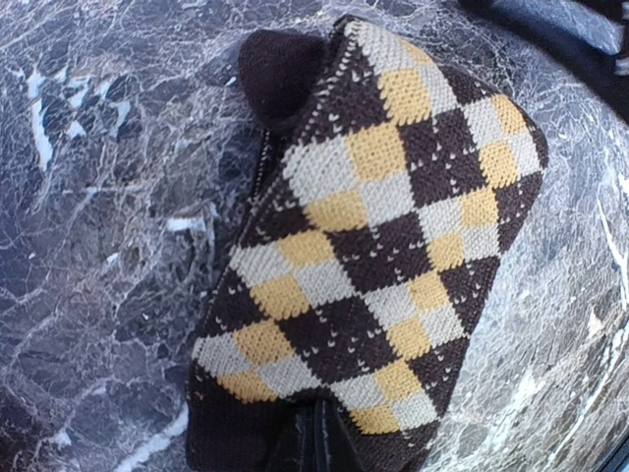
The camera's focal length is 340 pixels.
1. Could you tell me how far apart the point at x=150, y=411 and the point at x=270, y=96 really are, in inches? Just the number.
4.1
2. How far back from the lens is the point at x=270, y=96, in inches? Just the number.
3.5
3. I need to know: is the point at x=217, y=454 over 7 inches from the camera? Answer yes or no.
no
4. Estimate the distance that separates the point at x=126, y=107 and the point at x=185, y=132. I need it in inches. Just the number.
0.9
